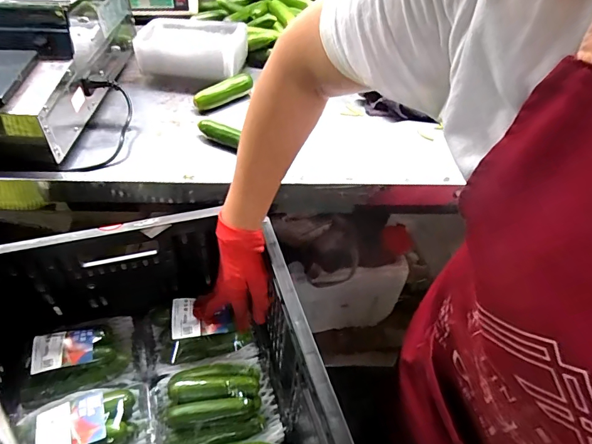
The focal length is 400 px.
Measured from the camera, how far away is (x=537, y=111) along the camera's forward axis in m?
0.210

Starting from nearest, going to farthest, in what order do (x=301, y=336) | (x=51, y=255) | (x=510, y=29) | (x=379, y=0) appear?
(x=510, y=29) < (x=379, y=0) < (x=301, y=336) < (x=51, y=255)

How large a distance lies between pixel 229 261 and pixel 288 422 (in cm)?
23.1

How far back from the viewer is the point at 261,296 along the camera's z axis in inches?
20.51

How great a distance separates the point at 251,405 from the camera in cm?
51.1

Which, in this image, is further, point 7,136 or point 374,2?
point 7,136

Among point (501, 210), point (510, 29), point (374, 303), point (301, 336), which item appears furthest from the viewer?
point (374, 303)

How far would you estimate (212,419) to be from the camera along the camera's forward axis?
19.51 inches

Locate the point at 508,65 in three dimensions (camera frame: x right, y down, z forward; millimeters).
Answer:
(105, -78, 215)

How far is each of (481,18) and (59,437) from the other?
0.572 meters

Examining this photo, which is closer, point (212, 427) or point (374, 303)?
point (212, 427)

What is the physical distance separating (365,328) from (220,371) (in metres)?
0.596

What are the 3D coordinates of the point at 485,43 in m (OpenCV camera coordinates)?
(0.095, -0.091, 0.218)

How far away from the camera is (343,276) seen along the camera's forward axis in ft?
2.827

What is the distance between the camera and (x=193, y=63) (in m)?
0.749

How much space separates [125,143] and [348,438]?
20.84 inches

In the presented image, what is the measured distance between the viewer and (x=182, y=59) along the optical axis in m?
0.734

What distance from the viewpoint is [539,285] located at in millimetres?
222

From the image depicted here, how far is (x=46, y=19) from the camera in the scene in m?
0.581

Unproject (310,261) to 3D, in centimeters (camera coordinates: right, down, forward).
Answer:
(2.7, 8.9, 90.9)

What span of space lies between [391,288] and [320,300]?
16.2cm

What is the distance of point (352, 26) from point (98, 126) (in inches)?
20.78

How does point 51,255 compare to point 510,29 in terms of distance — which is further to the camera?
point 51,255
